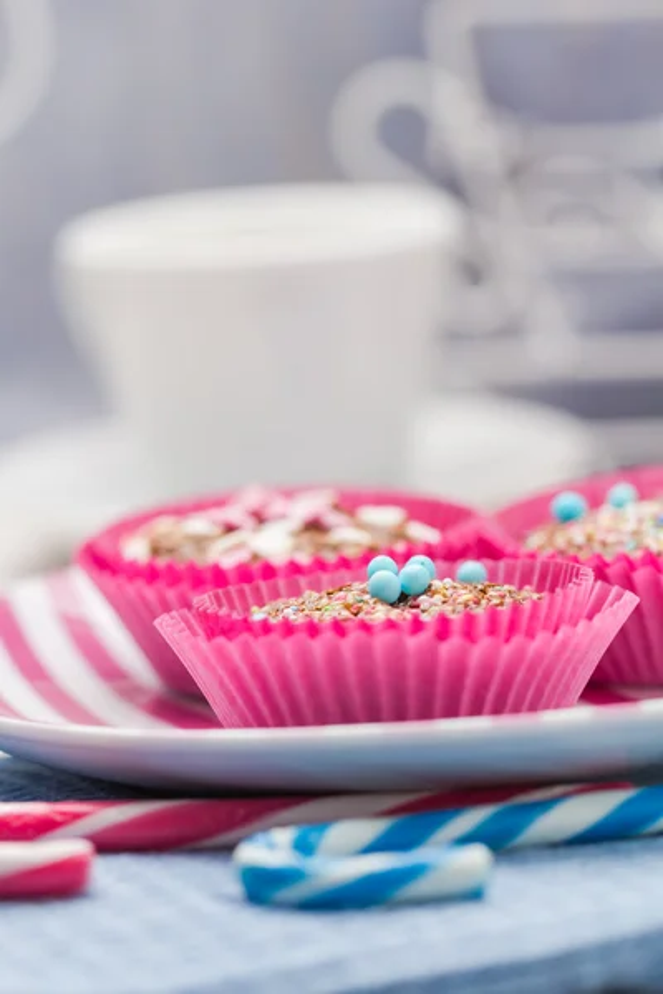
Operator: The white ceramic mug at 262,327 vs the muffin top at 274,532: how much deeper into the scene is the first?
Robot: ~18.8 centimeters
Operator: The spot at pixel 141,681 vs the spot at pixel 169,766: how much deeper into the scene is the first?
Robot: ~7.3 centimeters
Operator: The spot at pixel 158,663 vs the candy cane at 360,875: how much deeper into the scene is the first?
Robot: ~9.4 centimeters
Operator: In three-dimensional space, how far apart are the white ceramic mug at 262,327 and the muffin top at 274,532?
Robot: ~19.3 centimeters
